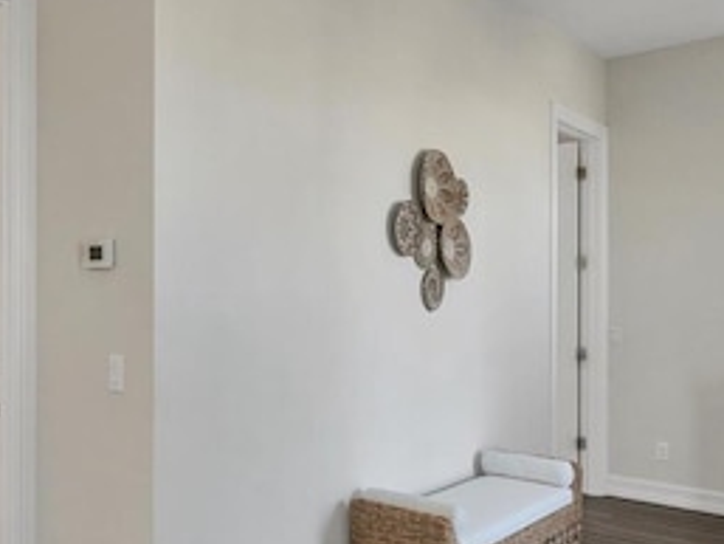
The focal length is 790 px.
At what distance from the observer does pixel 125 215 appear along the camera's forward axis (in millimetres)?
2420

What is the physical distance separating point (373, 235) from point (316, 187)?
17.7 inches

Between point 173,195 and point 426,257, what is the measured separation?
1.65 metres

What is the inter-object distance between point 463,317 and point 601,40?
2.43 m

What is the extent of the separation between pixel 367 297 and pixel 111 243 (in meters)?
1.26

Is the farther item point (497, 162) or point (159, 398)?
point (497, 162)

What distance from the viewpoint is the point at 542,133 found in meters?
5.05

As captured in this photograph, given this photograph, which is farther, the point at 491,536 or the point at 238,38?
the point at 491,536

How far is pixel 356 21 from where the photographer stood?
3350mm

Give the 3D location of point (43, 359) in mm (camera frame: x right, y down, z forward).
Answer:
(-1132, 312, 2649)

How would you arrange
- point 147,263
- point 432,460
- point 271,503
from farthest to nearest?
1. point 432,460
2. point 271,503
3. point 147,263

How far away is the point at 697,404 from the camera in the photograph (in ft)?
18.5

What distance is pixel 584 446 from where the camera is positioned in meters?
5.88

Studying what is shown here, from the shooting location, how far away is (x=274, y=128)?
2.87m

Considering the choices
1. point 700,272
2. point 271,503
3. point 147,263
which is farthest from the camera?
point 700,272

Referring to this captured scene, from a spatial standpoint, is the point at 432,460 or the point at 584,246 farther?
the point at 584,246

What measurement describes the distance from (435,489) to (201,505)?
5.16 feet

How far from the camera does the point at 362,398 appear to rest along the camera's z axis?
335cm

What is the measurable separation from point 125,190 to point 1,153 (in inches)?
23.8

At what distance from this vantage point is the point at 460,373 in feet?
13.5

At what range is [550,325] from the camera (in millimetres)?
5053

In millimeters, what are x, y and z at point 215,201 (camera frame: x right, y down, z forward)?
(-497, -234, 2601)

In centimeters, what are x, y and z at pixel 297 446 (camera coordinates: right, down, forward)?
(-26, 65, 296)
